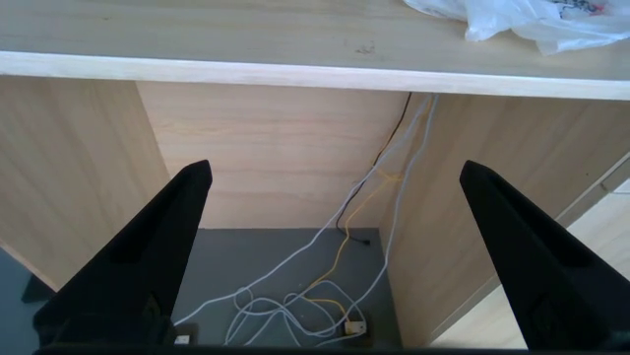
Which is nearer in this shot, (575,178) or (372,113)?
(575,178)

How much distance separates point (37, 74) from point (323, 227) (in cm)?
108.2

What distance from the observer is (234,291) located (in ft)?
3.666

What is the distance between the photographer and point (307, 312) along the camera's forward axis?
1.091m

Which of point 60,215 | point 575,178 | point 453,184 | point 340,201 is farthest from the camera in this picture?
point 340,201

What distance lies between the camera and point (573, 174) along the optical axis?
0.468 m

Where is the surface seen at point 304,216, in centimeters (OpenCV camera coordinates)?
(-4.6, 10.4, 122.4)

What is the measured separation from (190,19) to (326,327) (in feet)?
3.216

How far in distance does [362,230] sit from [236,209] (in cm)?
48.3

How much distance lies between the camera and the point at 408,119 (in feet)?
2.953

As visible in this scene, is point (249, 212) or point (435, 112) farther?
point (249, 212)

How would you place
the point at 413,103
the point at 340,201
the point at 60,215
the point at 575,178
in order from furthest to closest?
1. the point at 340,201
2. the point at 413,103
3. the point at 60,215
4. the point at 575,178

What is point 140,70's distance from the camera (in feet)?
0.821

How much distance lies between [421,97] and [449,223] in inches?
12.78

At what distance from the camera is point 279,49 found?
273 millimetres

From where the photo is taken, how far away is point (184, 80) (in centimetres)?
25.6

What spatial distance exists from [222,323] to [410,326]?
22.84 inches

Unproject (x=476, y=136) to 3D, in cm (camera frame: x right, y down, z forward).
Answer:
(32.8, -10.6, 68.4)

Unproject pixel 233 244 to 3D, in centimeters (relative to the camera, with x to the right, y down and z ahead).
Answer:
(-30.7, 20.5, 122.4)

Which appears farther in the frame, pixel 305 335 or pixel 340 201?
pixel 340 201

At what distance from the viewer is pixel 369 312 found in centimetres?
110.8

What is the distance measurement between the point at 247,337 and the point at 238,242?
13.27 inches

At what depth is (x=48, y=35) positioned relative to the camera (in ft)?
0.854
